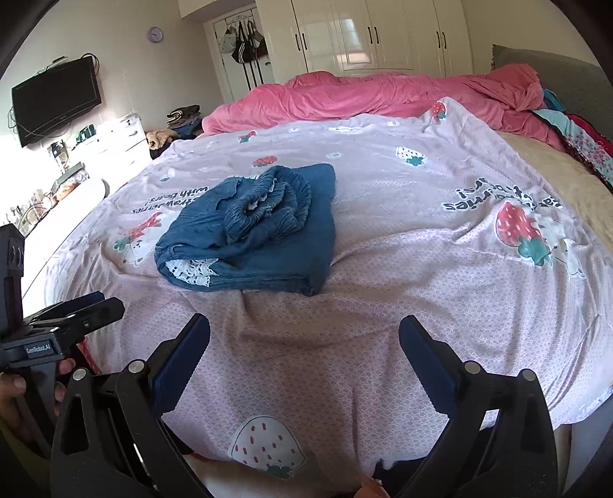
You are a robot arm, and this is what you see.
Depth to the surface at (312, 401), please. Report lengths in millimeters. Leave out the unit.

129

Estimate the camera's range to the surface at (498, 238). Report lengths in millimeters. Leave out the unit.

185

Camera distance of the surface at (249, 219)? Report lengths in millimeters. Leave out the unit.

216

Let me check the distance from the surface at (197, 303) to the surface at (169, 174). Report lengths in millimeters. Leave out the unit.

515

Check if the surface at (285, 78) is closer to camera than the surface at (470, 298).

no

